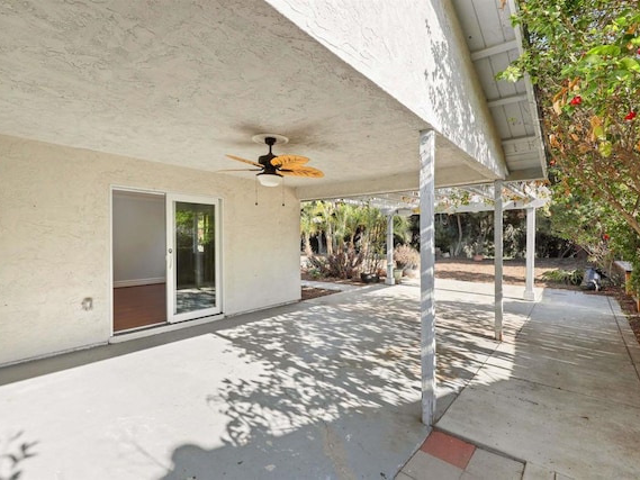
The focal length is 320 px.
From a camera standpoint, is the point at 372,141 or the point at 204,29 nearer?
the point at 204,29

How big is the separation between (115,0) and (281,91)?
1.27 m

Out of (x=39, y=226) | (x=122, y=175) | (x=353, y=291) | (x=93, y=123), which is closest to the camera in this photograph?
(x=93, y=123)

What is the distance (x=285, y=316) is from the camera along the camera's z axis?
663 centimetres

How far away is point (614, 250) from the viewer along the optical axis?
7.52 m

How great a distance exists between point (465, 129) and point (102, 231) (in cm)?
515

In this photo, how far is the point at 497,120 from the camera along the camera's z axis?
506 cm

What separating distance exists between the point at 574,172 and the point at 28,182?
707 cm

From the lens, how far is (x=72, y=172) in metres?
4.36

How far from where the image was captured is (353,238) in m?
13.1

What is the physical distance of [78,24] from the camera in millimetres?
1733

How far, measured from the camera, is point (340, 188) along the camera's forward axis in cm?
754

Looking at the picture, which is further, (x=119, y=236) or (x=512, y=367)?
(x=119, y=236)

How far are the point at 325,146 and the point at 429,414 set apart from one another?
329 cm

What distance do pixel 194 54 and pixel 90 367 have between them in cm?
392

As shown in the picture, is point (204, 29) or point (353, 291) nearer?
point (204, 29)

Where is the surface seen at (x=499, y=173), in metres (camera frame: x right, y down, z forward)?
(2.98, -1.10, 5.47)

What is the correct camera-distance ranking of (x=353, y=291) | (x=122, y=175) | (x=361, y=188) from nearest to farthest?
(x=122, y=175) → (x=361, y=188) → (x=353, y=291)

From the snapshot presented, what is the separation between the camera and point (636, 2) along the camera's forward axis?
8.38ft

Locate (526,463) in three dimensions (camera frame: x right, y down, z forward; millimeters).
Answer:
(1506, 1635, 2407)

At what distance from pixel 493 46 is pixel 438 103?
1.59 m

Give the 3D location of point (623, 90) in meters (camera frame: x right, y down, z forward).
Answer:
(2.51, -1.24, 2.76)

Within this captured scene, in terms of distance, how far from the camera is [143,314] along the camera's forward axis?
6407 mm
